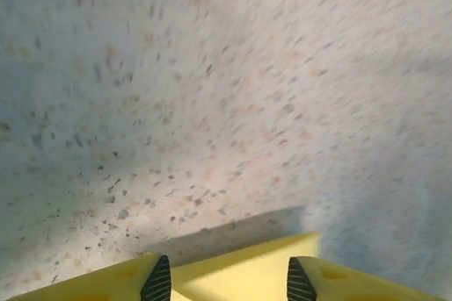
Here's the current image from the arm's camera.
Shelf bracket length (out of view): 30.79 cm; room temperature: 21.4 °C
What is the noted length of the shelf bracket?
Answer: 30.79 cm
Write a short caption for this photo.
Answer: Gripper over a speckled surface
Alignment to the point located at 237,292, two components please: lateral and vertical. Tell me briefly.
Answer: 0.4 cm right and 4.1 cm down in the gripper's frame.
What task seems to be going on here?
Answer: Unclear; perhaps moving a gripper over a surface
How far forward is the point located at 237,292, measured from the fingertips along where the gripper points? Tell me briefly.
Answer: Approx. 2.7 cm.
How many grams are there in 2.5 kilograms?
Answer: There are 2,500 grams in 2.5 kilograms.
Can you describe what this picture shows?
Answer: A blurry view of a pale surface with brown and grey speckles, with yellow shapes and two dark ridged gripper tips along the bottom edge.
